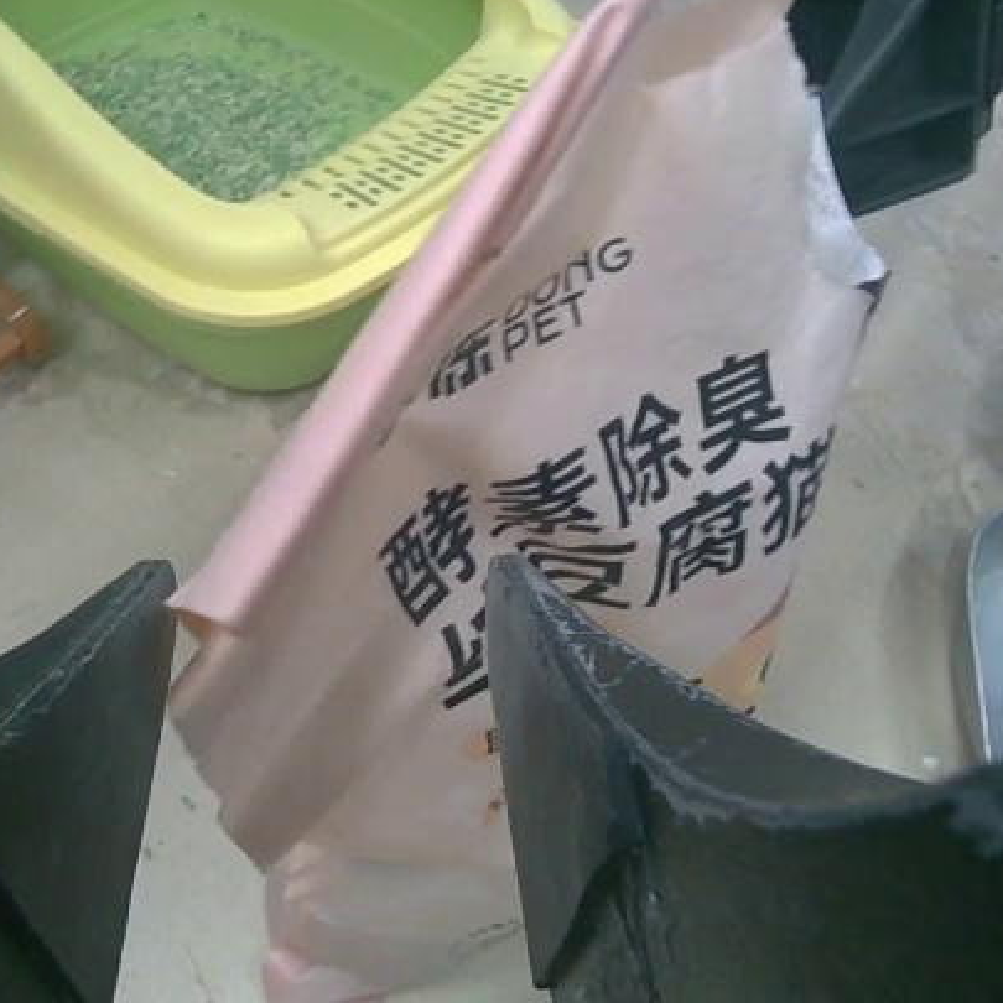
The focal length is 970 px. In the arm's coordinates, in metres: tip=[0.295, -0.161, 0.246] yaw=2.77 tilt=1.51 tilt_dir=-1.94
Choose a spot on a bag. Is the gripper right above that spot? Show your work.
Bag: at (669, 236)
Where the gripper would land: (371, 913)
Gap right in the picture ~ 0.062 m
Gap up in the picture ~ 0.062 m
Picture right, in the arm's axes = (cos(yaw), sin(yaw)) = (cos(2.77), sin(2.77)) = (-0.932, 0.363)
Picture up, in the arm's axes = (-sin(yaw), cos(yaw)) = (-0.363, -0.932)
Move = gap right * picture right + gap up * picture up = 0.062 * (-0.932, 0.363) + 0.062 * (-0.363, -0.932) = (-0.080, -0.035) m
New position = tip + move = (0.295, -0.161) + (-0.080, -0.035) = (0.215, -0.196) m
Distance to move = sqrt((-0.080)**2 + (-0.035)**2) = 0.087 m
Lined up (within 0.02 m)? 0.087 >= 0.02, so no
